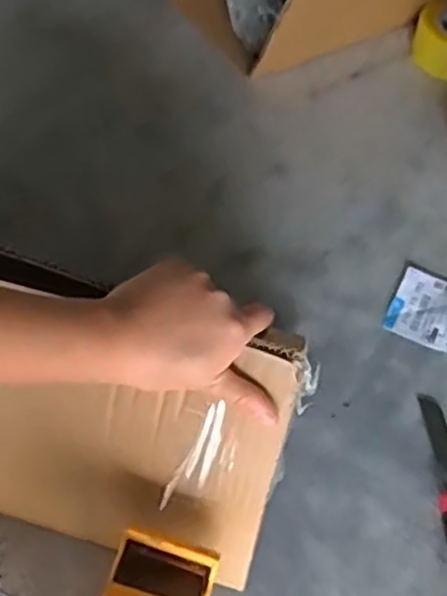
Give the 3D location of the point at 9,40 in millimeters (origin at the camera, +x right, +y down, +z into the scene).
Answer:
(-269, -323, 893)

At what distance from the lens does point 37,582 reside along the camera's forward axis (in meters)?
0.517

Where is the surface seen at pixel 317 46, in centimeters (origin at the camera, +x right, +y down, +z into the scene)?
(11.5, -30.7, 87.9)

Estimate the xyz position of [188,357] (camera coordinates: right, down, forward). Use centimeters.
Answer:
(-2.0, 3.5, 41.5)

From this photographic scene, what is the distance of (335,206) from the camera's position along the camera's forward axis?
2.447 ft

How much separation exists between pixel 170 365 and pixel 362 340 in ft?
0.929

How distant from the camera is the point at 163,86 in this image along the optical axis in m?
0.865

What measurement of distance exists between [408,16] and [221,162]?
1.082 ft

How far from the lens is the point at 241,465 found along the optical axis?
1.480 ft

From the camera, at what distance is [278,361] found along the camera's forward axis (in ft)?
1.427

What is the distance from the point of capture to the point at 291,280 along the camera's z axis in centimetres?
68.7

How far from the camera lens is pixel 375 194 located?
2.476ft

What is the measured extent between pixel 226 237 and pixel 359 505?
0.290 metres

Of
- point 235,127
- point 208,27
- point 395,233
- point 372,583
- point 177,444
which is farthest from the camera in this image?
point 208,27

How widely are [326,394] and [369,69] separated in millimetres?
460

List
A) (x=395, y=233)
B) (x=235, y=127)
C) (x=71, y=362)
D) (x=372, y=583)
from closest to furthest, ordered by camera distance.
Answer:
(x=71, y=362) < (x=372, y=583) < (x=395, y=233) < (x=235, y=127)

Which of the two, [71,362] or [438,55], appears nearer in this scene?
[71,362]

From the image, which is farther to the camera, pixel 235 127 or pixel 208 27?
pixel 208 27

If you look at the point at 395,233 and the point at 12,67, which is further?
the point at 12,67

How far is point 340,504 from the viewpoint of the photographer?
0.551m

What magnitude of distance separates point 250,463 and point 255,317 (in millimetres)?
93

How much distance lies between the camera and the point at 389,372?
630 millimetres

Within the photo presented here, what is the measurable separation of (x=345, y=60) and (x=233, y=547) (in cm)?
63.6
